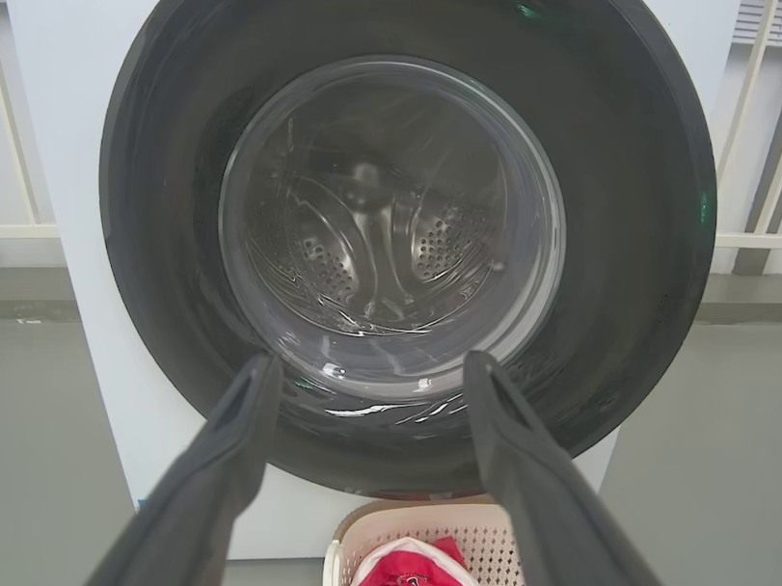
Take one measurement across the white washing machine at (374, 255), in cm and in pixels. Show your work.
Actual size: about 57.0 cm
Edges: (66, 255), (710, 255)
Apparent size = 710 - 66 = 644 px
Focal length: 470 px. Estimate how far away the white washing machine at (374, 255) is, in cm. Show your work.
Distance = focal length * actual size / apparent size = 470 * 57.0 / 644 = 41.6 cm
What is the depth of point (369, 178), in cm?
46.4
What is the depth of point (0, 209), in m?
1.347
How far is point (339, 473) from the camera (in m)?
0.499
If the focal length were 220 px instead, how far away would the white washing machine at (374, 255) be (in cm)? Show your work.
Distance = focal length * actual size / apparent size = 220 * 57.0 / 644 = 19.5 cm
